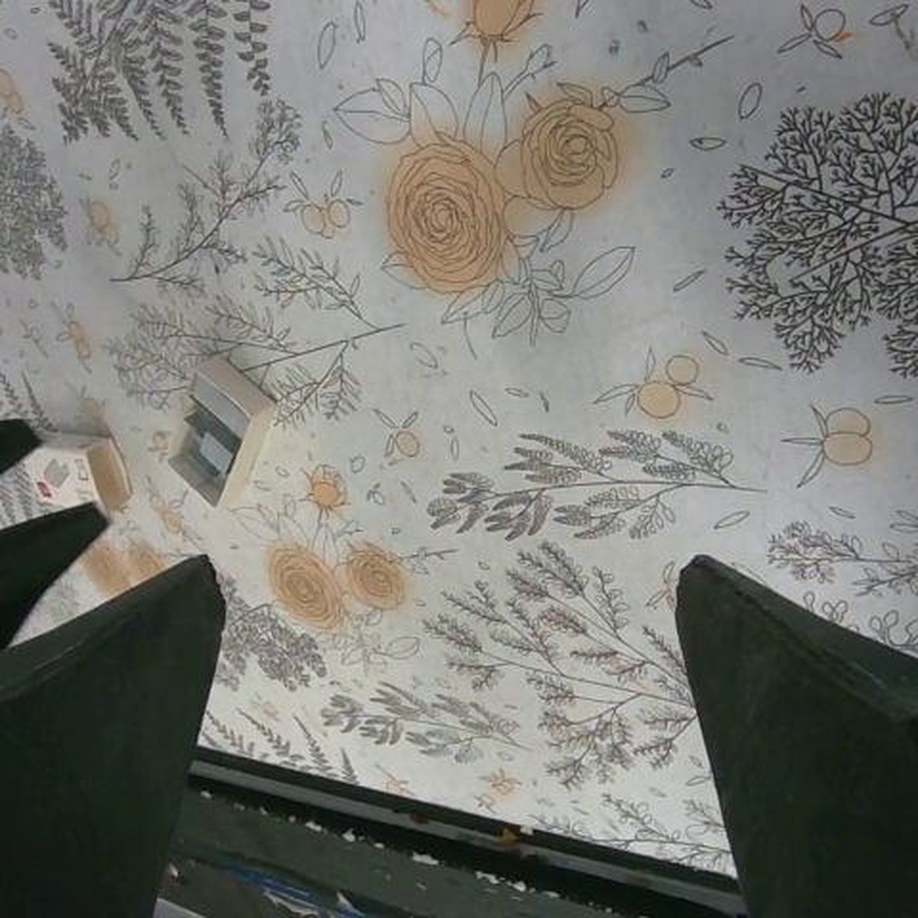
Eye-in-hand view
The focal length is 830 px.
What is the depth gap between the gripper fingertips and the small white box seen at (75,467), along the approach direction only (mm)? No need to be exact. Just the number. 153
Horizontally speaking, is the small white box seen at (75,467) right of the tool tip? Reply YES or NO. NO.
